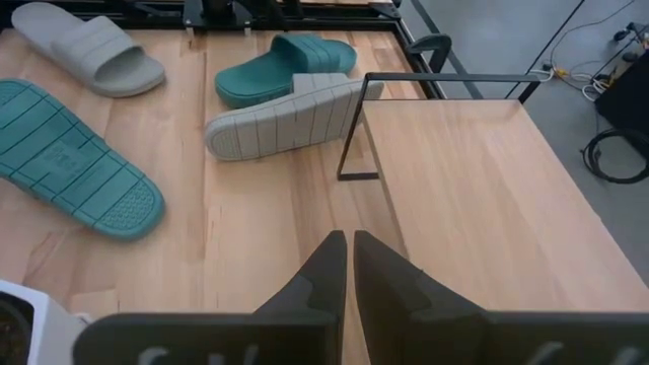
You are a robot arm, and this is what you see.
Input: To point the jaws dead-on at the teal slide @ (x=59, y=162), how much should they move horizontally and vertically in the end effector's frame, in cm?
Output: 31.1cm to the left and 5.1cm down
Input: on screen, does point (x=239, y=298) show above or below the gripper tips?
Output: below
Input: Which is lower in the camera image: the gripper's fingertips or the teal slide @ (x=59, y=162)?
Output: the gripper's fingertips
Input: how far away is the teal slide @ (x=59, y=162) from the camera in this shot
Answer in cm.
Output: 37.1cm
